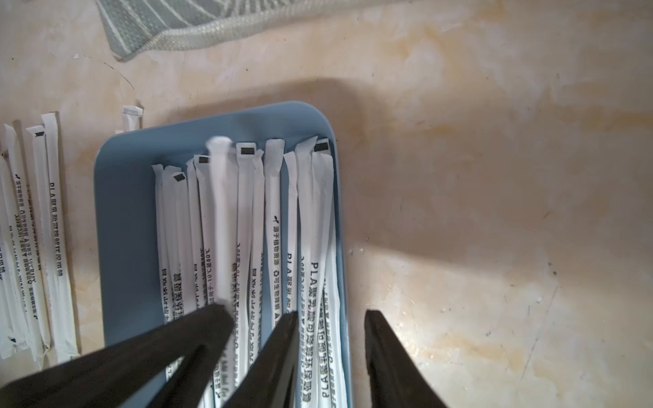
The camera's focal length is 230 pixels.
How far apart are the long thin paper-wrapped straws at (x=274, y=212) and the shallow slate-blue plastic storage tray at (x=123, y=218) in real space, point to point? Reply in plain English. The Euclidean distance from the long thin paper-wrapped straws at (x=274, y=212) to the shallow slate-blue plastic storage tray at (x=123, y=218) measures 129 mm.
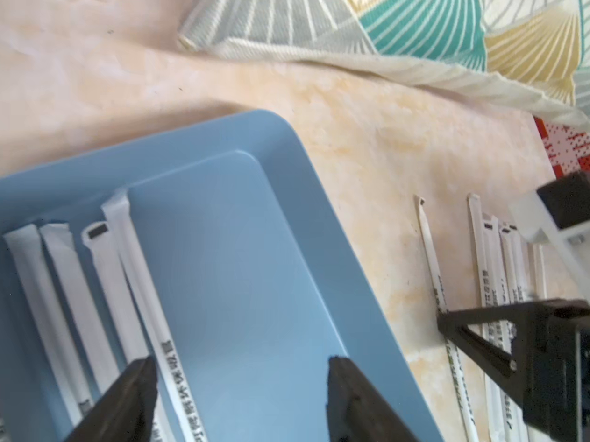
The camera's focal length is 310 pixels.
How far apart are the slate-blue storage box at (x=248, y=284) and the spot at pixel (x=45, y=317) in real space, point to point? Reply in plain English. The Euclidean distance from the slate-blue storage box at (x=248, y=284) to the spot at pixel (x=45, y=317) measures 113 mm.
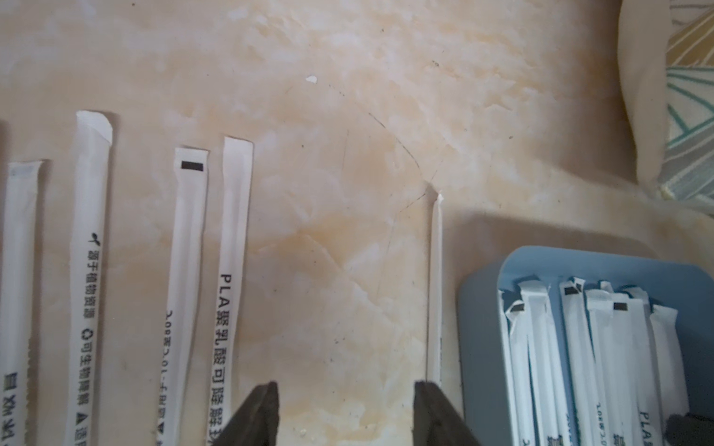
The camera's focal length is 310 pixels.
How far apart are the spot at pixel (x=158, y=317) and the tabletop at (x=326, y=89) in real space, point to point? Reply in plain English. The Euclidean distance from the spot at pixel (x=158, y=317) to the tabletop at (x=326, y=89) measures 150 mm.
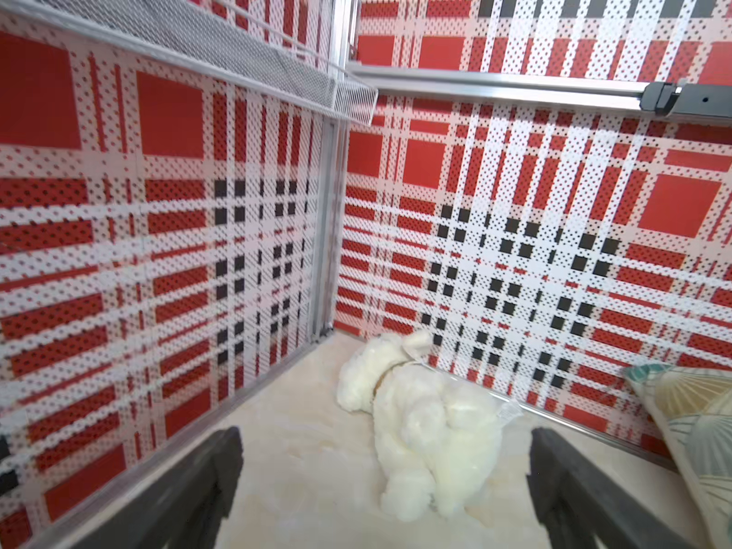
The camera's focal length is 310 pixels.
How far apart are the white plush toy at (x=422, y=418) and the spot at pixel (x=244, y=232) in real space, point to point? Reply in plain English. The Euclidean distance from the white plush toy at (x=422, y=418) to the spot at pixel (x=244, y=232) measures 330 mm.
